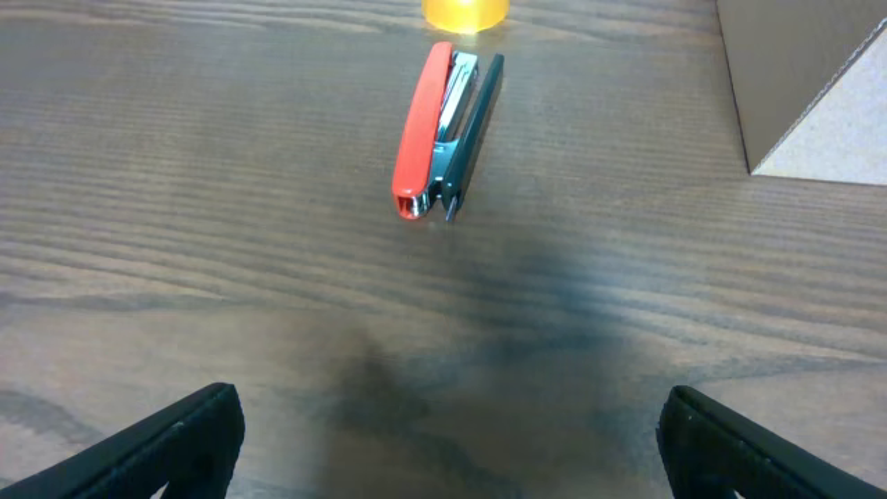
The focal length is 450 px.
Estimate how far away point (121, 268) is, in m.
0.206
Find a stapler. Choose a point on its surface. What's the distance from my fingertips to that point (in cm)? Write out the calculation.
Where the fingertips would meet: at (443, 410), depth ≈ 9.5 cm
Stapler: at (435, 154), depth ≈ 20.4 cm
Ahead = object depth − fingertip depth = 20.4 − 9.5 = 10.9 cm
Right of the fingertips ≈ -0.4 cm
Down from the fingertips ≈ -7.7 cm
Distance = √(ahead² + right² + down²) = √(10.9² + (-0.4)² + (-7.7)²) = 13.4 cm
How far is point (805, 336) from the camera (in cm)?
17.6
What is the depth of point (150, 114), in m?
0.252
